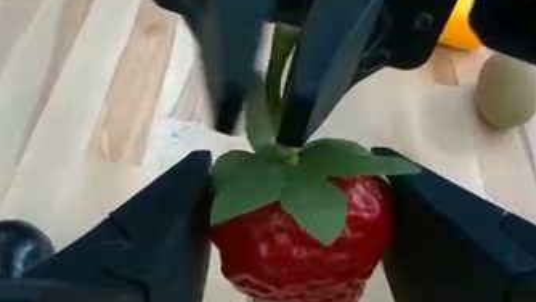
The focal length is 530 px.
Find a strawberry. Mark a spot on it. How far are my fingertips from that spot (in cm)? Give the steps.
Where the fingertips would meet: at (303, 178), depth ≈ 10.9 cm
Strawberry: at (302, 240), depth ≈ 8.7 cm
Ahead = object depth - fingertip depth = 8.7 - 10.9 = -2.2 cm
Right of the fingertips ≈ -0.2 cm
Down from the fingertips ≈ 0.7 cm
Distance = √(ahead² + right² + down²) = √((-2.2)² + (-0.2)² + 0.7²) = 2.3 cm
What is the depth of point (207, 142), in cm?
40.9
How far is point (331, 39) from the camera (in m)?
0.08
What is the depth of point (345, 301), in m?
0.10
